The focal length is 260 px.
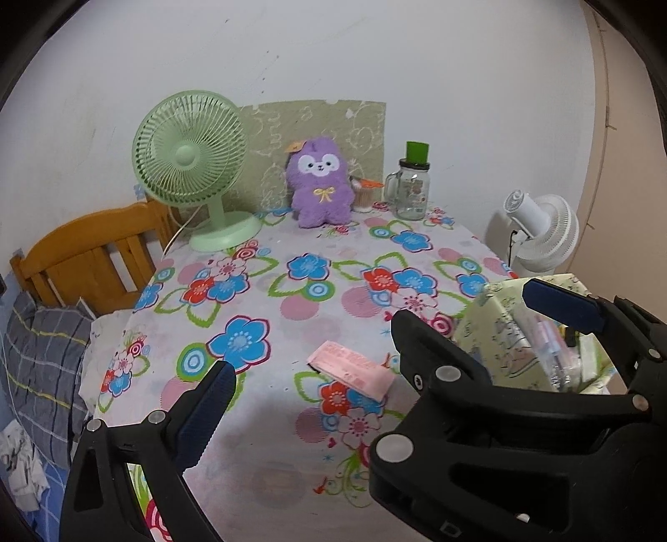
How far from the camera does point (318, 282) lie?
15.42 inches

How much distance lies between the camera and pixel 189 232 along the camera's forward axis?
55.5 cm

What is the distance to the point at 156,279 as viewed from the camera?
0.407 m

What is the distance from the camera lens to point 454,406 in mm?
55

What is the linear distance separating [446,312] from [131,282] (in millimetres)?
868

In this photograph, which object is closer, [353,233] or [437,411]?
[437,411]

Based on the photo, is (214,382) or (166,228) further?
(166,228)

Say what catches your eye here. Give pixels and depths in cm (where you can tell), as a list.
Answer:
- glass jar (410, 187)
- purple plush toy (319, 184): 50.4 cm
- tablecloth (292, 421): 22.3 cm
- green fan (194, 166): 33.3 cm
- pink packet (352, 370): 25.9 cm

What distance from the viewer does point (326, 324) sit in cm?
32.3

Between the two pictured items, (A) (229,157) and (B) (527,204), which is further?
(B) (527,204)

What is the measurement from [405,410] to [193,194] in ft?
1.479

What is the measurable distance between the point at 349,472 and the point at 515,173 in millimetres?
981

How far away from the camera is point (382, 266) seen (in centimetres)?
42.5

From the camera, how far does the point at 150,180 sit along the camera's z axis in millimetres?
328

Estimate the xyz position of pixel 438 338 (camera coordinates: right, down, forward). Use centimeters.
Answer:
(3.5, 1.6, 8.1)

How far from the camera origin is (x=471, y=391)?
0.185ft

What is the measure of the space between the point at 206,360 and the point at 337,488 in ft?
0.684

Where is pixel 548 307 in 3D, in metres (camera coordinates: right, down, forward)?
(0.123, 0.009, 0.111)
